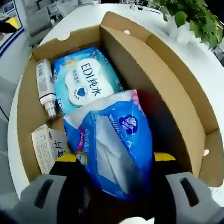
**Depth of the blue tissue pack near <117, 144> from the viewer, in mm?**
About 80 mm.

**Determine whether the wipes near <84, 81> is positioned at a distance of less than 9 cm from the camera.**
no

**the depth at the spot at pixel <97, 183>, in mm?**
The camera is 71 mm from the spot at pixel <97, 183>.

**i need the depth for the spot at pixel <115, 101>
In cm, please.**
Depth: 9.7 cm.

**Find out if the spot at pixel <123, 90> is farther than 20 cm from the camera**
no

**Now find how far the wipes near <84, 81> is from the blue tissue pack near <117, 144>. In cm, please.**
About 12.2 cm apart.

